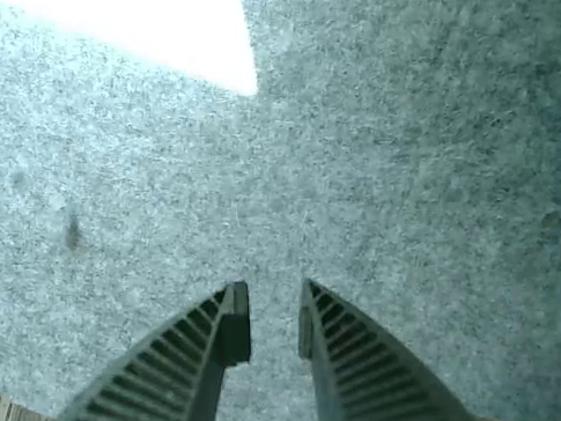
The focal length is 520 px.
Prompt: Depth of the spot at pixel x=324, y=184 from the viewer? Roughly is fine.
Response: 9 in.

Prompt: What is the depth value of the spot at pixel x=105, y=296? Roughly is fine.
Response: 10 in.

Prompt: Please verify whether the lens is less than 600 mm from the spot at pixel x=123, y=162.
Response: Yes.

